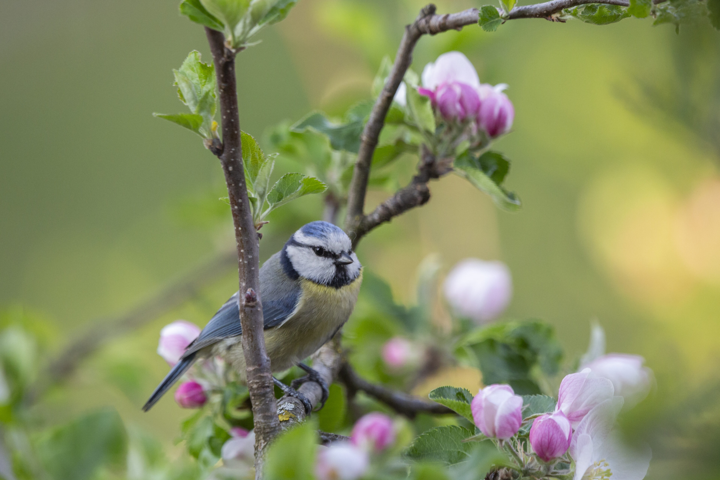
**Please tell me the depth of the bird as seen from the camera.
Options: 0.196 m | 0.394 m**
0.394 m

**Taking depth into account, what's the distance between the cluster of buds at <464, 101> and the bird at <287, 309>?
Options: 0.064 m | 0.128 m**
0.128 m

